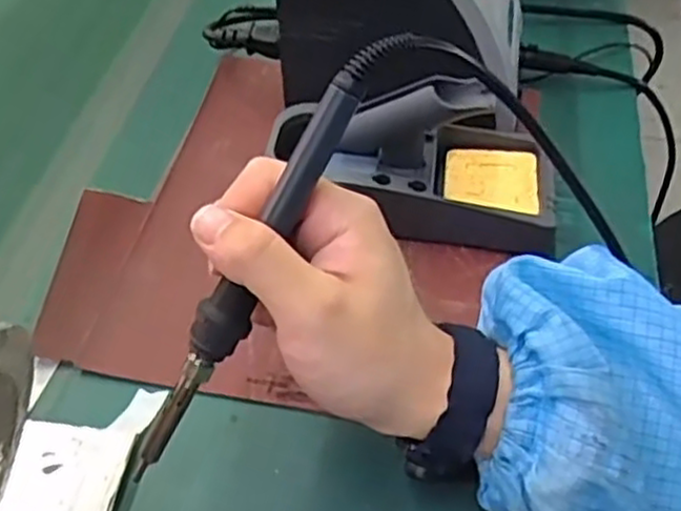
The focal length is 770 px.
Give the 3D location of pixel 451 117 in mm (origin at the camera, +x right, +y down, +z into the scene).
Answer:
(59, -73, 408)

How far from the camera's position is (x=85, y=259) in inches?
17.35

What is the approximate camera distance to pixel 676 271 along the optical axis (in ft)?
2.841

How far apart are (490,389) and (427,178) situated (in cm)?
16.4

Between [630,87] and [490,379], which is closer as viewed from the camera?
[490,379]

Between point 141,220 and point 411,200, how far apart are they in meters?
0.164

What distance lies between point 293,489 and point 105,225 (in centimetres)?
20.3

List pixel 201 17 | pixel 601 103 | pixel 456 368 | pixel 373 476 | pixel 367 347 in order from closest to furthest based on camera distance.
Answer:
1. pixel 367 347
2. pixel 456 368
3. pixel 373 476
4. pixel 601 103
5. pixel 201 17

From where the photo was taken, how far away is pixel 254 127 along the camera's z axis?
1.699 ft

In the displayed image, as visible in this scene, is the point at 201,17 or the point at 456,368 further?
the point at 201,17

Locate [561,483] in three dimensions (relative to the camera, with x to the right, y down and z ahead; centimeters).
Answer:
(8.2, 8.4, 28.5)

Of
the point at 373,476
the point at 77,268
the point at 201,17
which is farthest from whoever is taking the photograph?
the point at 201,17

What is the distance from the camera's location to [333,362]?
0.894ft

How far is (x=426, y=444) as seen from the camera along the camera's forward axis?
1.011 feet

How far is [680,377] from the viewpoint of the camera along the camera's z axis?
0.296 metres

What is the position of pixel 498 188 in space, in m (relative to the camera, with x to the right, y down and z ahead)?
(0.092, -0.039, 0.448)

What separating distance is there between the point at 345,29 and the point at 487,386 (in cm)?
24.8

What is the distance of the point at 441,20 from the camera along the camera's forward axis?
1.470 ft

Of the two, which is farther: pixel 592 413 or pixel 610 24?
pixel 610 24

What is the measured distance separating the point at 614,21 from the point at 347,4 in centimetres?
24.1

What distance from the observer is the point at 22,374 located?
0.277 m

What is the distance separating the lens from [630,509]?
28.5cm

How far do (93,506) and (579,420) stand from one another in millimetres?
212
